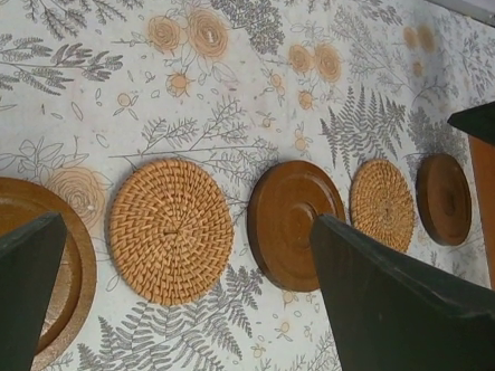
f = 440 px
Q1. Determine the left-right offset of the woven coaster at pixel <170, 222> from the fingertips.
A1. left 15 millimeters

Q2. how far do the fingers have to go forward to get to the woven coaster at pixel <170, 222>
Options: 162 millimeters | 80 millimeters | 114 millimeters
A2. 80 millimeters

